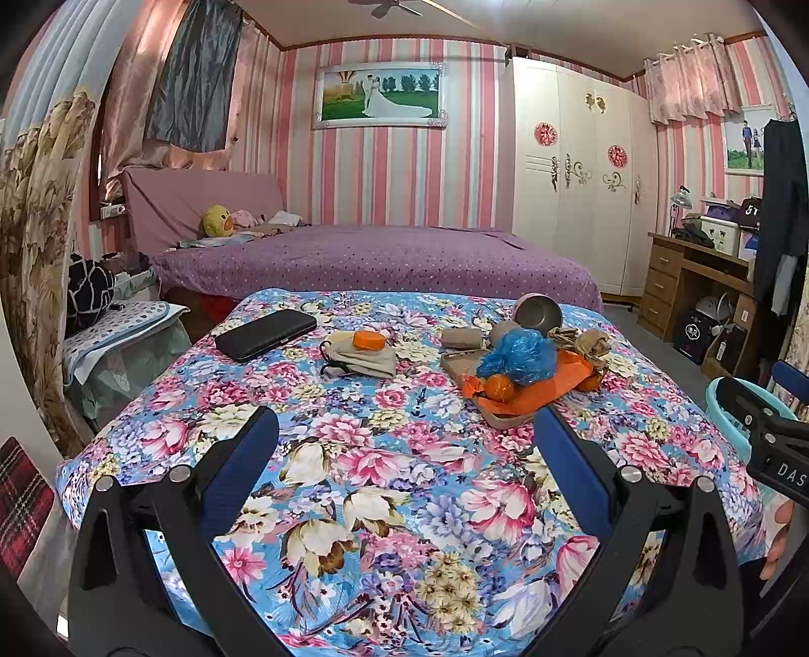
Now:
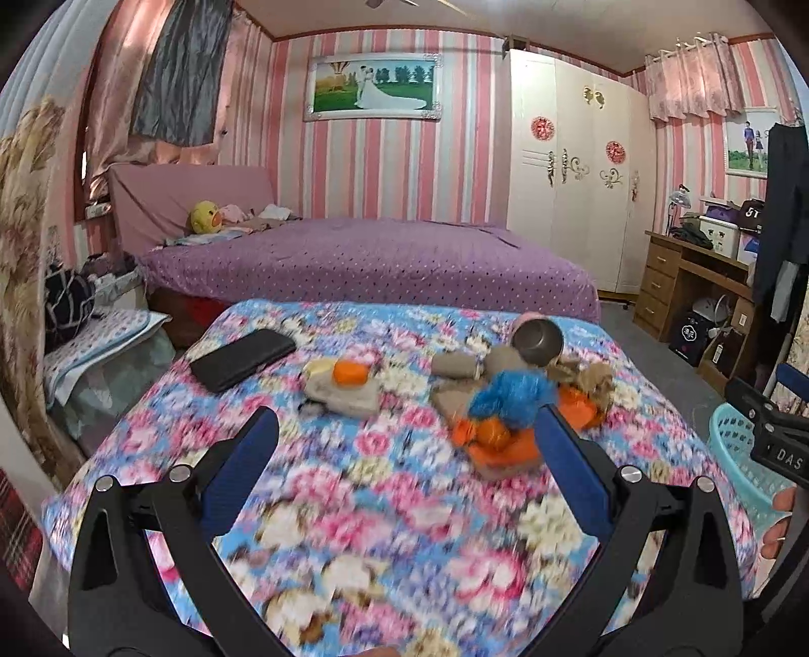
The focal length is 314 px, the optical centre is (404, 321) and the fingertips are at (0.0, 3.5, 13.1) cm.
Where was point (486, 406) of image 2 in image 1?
[491, 365]
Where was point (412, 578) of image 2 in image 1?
[429, 508]
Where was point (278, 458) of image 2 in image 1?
[303, 409]
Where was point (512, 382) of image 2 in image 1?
[513, 342]
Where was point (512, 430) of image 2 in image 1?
[516, 384]
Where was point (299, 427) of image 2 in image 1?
[321, 387]
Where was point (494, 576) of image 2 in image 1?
[506, 507]
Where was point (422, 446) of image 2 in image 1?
[435, 400]
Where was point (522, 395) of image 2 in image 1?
[523, 349]
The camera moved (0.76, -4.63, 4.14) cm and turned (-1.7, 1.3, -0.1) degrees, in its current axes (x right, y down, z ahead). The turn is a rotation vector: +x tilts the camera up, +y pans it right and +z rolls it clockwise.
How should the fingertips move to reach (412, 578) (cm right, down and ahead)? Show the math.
In image 1: (429, 508)
Lens distortion: too large to triangulate
Depth by eye: about 15.8 cm
Right of the camera: about 0.6 cm
Down from the camera: about 17.4 cm
Offset = (right, down, depth) - fingertips = (0.6, 17.4, 15.8) - (0.0, 3.5, 13.1) = (0.6, 13.9, 2.7) cm
If I closed now, would that point be between the fingertips? no
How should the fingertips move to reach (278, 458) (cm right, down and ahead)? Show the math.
In image 1: (303, 409)
Lens distortion: too large to triangulate
Depth by eye: about 25.2 cm
Right of the camera: about -11.5 cm
Down from the camera: about 12.6 cm
Offset = (right, down, depth) - fingertips = (-11.5, 12.6, 25.2) - (0.0, 3.5, 13.1) = (-11.5, 9.1, 12.1) cm
If I closed now, would that point be between the fingertips? no
